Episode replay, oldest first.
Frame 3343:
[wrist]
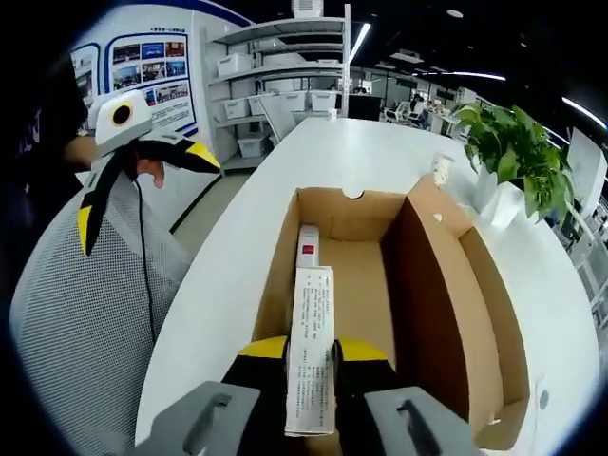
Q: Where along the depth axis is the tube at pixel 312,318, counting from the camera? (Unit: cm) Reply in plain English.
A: Somewhere near 11.8 centimeters.
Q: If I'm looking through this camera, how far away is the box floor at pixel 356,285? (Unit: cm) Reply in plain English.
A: The depth is 25.4 centimeters.
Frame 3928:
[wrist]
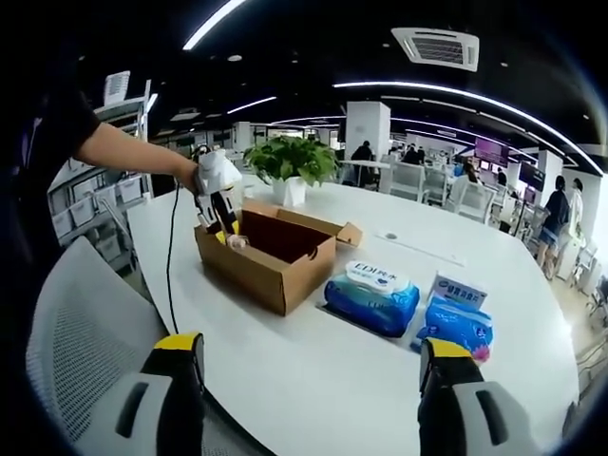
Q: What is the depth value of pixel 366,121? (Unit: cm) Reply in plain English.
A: Estimated at 464.0 centimeters.
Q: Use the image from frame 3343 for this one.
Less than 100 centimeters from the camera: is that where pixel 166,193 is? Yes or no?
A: No.
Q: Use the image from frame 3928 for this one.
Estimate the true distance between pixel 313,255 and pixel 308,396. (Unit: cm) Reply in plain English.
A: Somewhere around 21.9 centimeters.
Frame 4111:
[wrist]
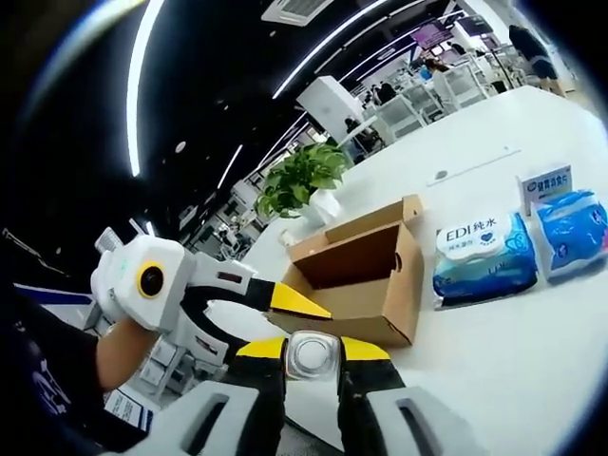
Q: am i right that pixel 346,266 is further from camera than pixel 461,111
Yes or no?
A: No.
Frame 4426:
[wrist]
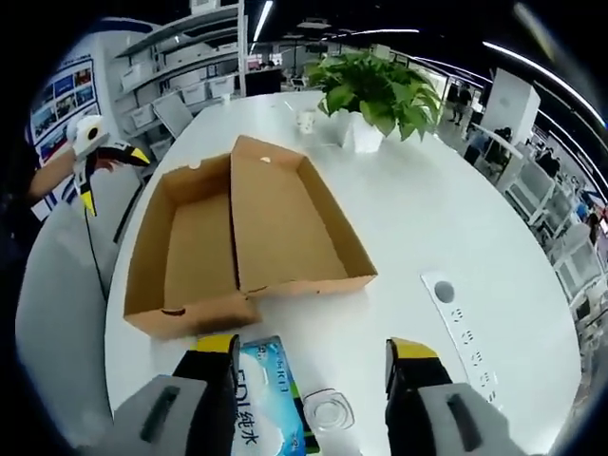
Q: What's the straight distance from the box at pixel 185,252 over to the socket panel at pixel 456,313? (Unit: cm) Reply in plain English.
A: Close to 45.6 centimeters.
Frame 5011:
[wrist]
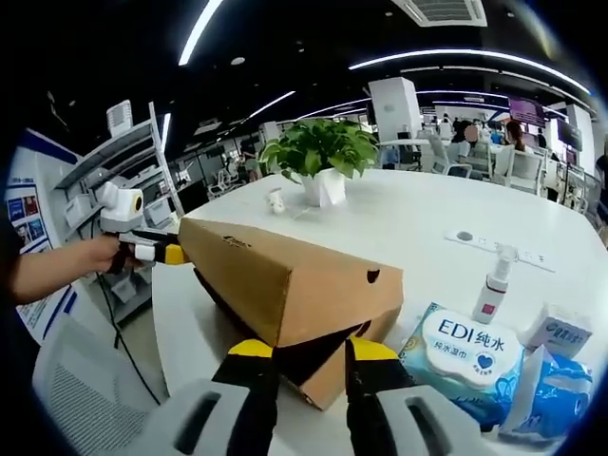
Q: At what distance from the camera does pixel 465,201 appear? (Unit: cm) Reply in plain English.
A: Pixel 465,201 sits about 50.0 centimeters away.
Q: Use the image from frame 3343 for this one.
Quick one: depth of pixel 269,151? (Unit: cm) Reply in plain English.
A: It's about 231.4 centimeters away.
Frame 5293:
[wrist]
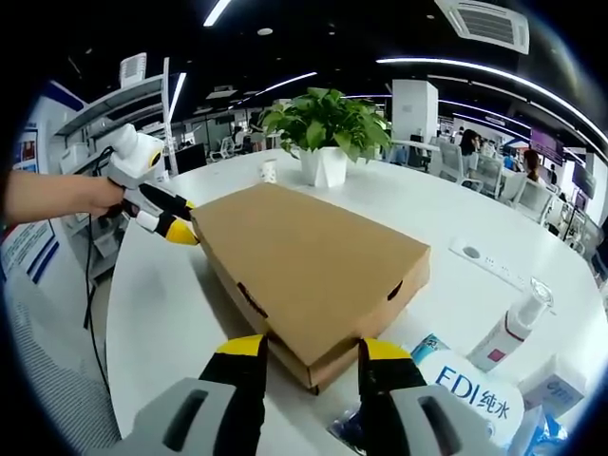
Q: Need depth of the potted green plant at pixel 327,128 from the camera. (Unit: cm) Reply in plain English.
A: Roughly 46.7 centimeters from the viewpoint.
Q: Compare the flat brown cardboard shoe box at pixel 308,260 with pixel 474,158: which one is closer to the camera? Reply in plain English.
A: It looks like the flat brown cardboard shoe box at pixel 308,260 is nearer.
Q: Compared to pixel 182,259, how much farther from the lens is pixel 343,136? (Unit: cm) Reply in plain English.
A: 13.6 centimeters more distance.
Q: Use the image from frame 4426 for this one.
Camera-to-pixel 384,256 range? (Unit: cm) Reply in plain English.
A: Roughly 30.9 centimeters from the viewpoint.
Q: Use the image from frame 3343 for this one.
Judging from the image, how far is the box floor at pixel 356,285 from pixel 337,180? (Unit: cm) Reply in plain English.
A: Roughly 29.8 centimeters.
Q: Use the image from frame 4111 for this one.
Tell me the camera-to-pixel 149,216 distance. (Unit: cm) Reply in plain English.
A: 353.5 centimeters or so.
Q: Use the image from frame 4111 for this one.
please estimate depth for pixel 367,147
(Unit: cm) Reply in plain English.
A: Maybe 401.9 centimeters.
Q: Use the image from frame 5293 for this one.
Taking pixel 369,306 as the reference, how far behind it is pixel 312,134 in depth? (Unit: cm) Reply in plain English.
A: by 30.1 centimeters
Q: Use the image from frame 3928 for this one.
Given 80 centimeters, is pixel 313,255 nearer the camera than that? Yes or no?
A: Yes.
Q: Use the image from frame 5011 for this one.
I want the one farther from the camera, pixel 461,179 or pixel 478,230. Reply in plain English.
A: Probably pixel 461,179.
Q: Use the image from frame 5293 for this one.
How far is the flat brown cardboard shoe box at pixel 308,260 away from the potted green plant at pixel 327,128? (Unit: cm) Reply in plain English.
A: About 45.0 centimeters apart.
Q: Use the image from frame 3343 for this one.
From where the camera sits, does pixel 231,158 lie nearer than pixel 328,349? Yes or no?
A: No.
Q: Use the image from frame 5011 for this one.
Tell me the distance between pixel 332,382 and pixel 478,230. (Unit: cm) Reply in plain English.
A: Just about 46.4 centimeters.
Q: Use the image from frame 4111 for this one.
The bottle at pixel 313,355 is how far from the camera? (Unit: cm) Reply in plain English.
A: Maybe 9.5 centimeters.
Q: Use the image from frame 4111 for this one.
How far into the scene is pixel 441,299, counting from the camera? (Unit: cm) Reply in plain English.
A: It's roughly 23.1 centimeters from the lens.
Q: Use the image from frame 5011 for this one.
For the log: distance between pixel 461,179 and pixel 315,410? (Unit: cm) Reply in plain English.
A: ~99.7 centimeters
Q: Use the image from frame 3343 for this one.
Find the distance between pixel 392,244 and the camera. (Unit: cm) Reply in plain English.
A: Pixel 392,244 sits about 28.2 centimeters away.
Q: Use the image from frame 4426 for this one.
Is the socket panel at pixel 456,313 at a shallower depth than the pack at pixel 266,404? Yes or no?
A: No.
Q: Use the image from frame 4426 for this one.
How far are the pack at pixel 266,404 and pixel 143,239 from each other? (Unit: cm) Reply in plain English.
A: I'd say 26.5 centimeters.
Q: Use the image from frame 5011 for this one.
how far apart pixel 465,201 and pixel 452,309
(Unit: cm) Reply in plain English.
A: Straight line: 46.2 centimeters.
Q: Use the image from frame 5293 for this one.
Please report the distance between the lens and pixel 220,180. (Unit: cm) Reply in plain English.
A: That's 77.2 centimeters.
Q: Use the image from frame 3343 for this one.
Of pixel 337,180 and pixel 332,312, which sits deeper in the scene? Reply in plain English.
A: Pixel 337,180 is deeper.
